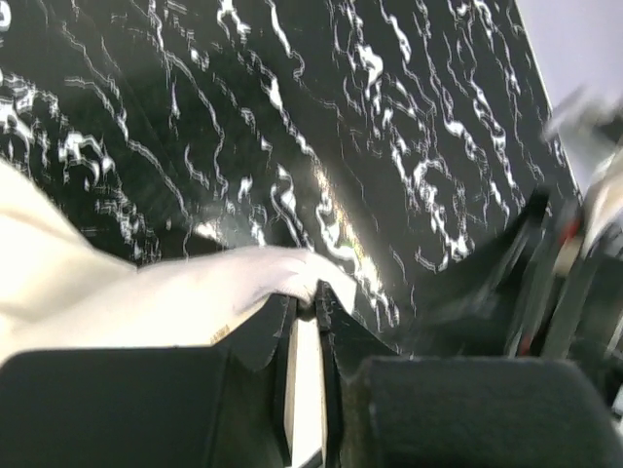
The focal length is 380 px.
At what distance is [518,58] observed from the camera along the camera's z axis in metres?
0.52

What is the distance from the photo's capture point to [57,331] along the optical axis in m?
0.26

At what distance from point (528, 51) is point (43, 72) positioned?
0.58 meters

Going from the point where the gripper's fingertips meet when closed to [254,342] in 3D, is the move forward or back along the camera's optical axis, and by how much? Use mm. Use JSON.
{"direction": "back", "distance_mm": 68}

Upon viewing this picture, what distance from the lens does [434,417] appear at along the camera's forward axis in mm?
32

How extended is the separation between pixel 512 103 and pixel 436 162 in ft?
0.52

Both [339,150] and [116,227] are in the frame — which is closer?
[116,227]

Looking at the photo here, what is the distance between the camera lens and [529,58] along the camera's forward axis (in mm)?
527

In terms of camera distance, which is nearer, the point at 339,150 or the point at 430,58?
the point at 339,150

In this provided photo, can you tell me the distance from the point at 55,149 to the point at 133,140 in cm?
6.1

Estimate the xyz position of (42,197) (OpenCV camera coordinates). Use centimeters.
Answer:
(-22.3, -3.3, 31.0)

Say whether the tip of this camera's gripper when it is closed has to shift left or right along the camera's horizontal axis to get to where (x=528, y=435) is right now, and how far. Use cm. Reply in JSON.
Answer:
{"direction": "right", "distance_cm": 1.9}

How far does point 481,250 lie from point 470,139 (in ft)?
0.86

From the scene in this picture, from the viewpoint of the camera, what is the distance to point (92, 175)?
1.071 feet

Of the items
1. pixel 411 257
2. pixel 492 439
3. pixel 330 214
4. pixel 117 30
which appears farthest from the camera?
pixel 411 257

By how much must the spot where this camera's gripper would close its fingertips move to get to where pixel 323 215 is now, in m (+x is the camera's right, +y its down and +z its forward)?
(0.013, -0.043, 0.264)

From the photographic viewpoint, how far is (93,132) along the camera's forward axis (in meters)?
0.33

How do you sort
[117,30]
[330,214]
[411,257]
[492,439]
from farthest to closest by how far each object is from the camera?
[411,257], [330,214], [117,30], [492,439]

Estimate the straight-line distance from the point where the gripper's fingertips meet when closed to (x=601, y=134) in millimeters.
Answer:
149

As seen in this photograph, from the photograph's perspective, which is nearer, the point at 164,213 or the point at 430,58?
the point at 164,213

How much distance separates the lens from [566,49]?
53.6 centimetres

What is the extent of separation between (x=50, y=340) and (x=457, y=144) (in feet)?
1.54

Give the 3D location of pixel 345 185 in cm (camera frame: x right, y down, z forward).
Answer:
(3.6, -5.8, 42.2)

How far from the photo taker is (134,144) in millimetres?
338

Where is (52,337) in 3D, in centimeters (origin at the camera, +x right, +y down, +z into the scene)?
(-18.4, 7.0, 26.4)

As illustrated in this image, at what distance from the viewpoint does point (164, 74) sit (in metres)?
0.34

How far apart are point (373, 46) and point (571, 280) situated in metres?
0.35
